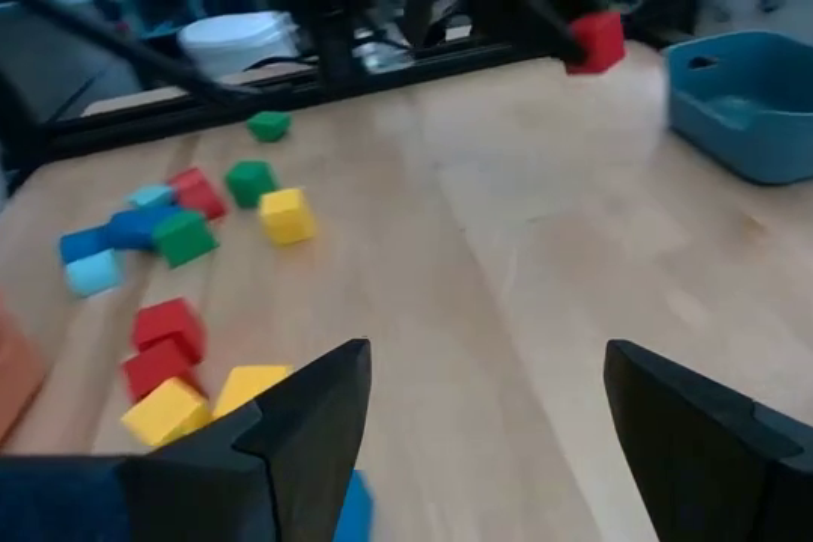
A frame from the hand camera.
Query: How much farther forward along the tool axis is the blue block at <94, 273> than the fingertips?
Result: Roughly 23.5 centimetres.
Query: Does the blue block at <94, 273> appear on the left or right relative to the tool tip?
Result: Left.
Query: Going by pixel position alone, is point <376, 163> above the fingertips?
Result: Yes.
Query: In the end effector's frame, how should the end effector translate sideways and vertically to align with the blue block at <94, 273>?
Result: Left 26.7 centimetres and down 7.0 centimetres.
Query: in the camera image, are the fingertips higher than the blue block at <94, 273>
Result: No.
